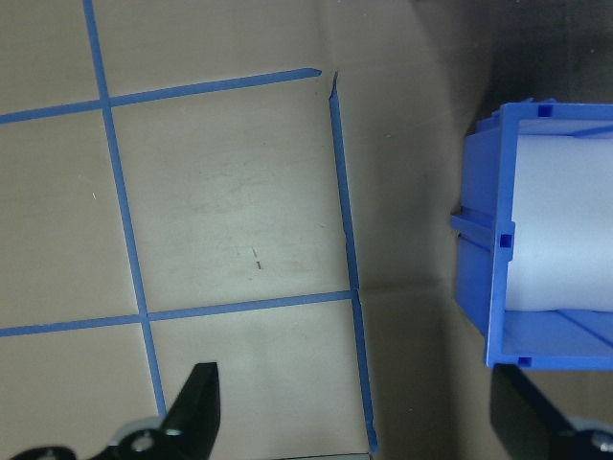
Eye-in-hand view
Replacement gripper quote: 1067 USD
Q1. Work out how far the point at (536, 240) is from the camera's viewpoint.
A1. 44.0 centimetres

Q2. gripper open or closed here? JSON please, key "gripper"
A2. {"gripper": "open"}

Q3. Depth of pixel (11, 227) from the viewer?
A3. 48.9 centimetres

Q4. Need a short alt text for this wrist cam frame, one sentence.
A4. A wrist camera view of a tabletop marked with a tape grid, with a blue plastic bin at the right edge.

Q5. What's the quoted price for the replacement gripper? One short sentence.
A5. The replacement gripper is quoted at 1067 USD.

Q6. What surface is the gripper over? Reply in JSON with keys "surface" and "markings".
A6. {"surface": "flat beige-grey surface", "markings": "blue lines forming a grid"}

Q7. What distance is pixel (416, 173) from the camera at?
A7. 45.9 centimetres

